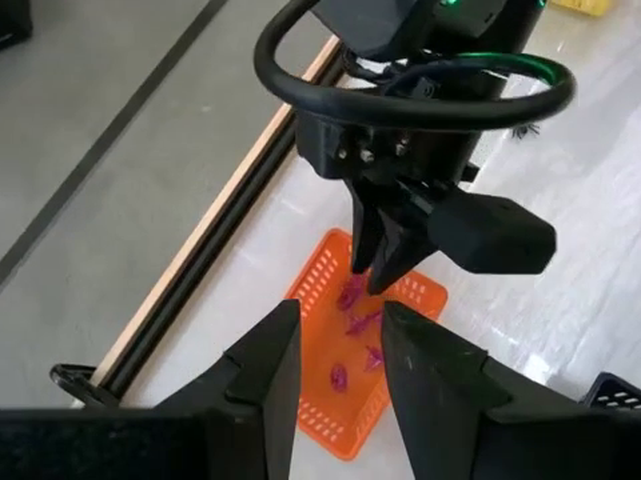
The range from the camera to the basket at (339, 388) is 0.38 m.
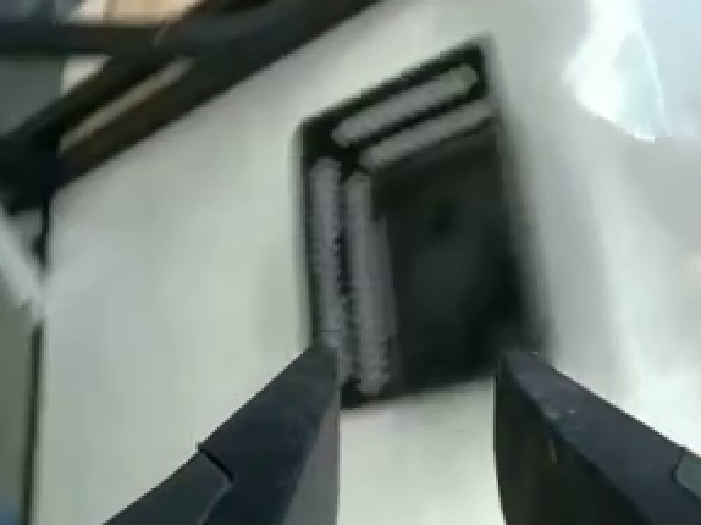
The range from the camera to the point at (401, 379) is 0.39 m.
